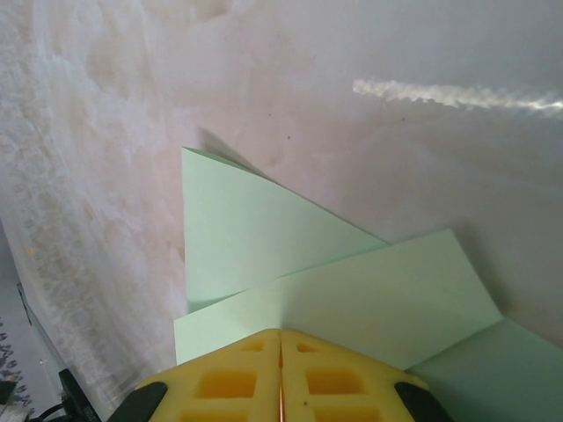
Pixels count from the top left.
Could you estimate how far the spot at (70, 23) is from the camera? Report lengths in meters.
Around 0.129 meters.
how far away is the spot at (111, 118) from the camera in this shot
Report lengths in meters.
Around 0.128 meters.
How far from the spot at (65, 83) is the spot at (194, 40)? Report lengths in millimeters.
Around 99 millimeters.
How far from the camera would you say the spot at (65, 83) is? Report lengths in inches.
Around 5.9 inches.
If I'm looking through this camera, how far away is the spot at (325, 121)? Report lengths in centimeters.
Around 6.5 centimeters.
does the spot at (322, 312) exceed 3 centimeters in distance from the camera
Yes.
